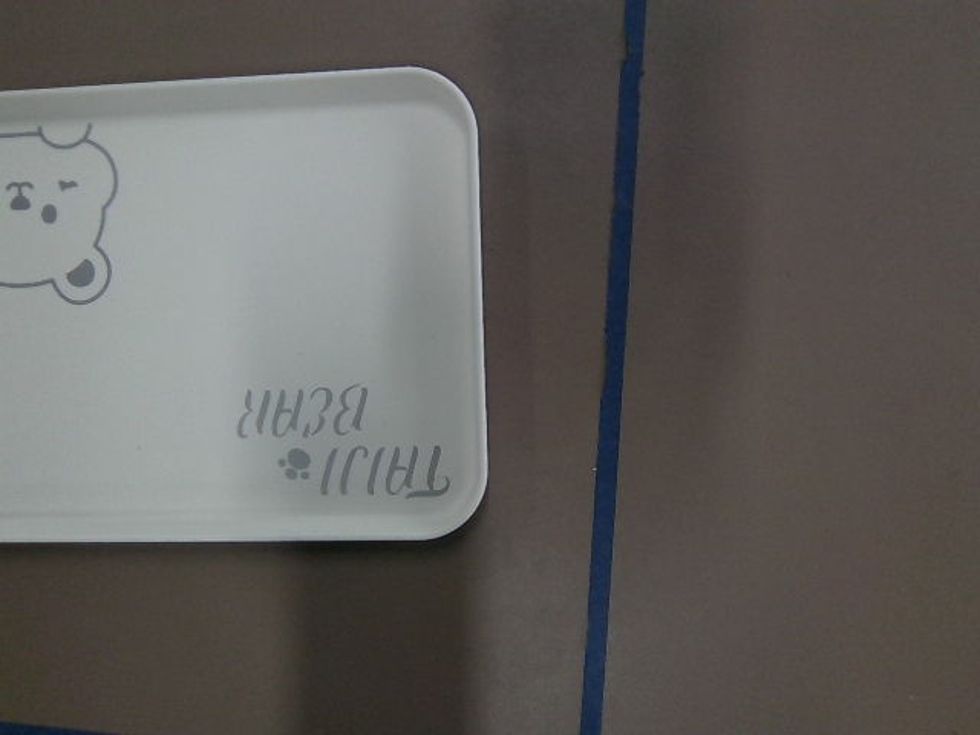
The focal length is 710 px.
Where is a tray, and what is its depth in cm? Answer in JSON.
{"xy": [242, 320], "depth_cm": 34.9}
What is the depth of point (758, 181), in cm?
33.2
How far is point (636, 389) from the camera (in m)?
0.34
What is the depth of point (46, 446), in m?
0.36
